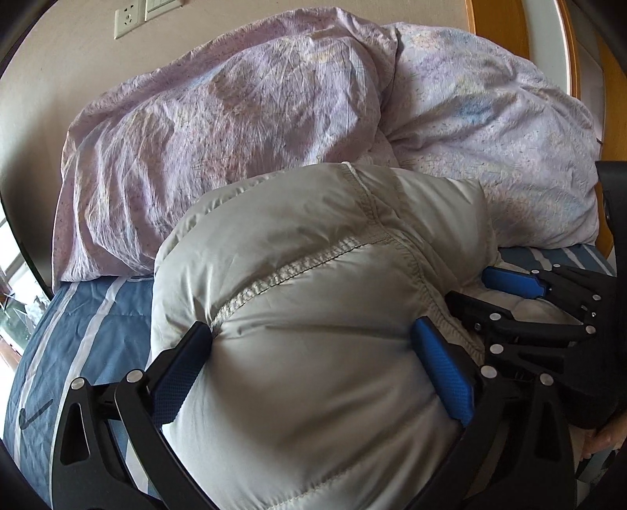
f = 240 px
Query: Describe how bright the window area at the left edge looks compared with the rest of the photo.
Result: It looks much brighter than the rest of the photo.
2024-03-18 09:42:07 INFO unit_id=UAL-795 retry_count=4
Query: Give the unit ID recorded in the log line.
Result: UAL-795
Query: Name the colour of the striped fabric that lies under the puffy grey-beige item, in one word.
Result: Blue
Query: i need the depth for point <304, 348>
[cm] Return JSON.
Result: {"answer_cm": 9.4}
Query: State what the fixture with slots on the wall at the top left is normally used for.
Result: It is used to plug in electrical devices for power.
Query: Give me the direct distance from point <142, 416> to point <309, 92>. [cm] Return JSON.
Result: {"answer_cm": 28.0}
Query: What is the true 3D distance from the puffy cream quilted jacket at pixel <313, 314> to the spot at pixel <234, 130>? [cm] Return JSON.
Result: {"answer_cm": 20.1}
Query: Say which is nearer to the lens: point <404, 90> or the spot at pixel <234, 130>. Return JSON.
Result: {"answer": "spot at pixel <234, 130>"}
